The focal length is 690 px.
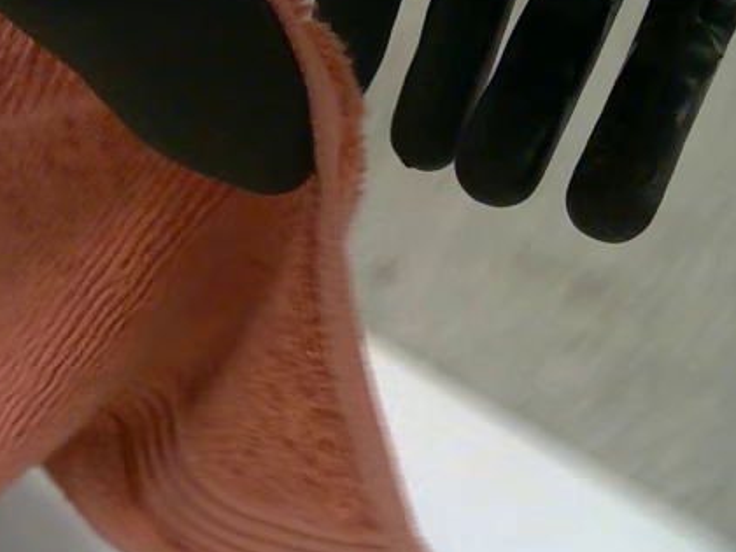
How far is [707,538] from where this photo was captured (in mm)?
653

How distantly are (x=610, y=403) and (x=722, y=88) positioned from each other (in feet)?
1.041

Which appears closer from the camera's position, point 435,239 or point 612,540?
point 612,540

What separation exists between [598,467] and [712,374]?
144 millimetres

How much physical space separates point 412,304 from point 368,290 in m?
0.049

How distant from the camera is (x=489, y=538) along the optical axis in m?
0.500

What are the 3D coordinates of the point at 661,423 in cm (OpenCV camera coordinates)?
(28.6, 14.3, 67.1)

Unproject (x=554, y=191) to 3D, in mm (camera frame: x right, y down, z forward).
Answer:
(180, -81, 657)

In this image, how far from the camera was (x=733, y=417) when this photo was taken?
0.651m

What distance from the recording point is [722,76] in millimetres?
592

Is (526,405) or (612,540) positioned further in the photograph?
(526,405)

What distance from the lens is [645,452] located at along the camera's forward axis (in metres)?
0.682

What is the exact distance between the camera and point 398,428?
1.933ft

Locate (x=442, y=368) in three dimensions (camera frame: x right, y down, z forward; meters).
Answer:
(0.078, 0.096, 0.727)

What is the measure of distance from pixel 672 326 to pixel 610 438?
0.129 m

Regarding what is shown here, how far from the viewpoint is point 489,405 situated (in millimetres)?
709

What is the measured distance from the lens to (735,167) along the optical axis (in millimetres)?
604

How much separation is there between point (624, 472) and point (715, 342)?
0.521ft

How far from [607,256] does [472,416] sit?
0.200 m

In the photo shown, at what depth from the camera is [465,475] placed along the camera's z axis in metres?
0.563
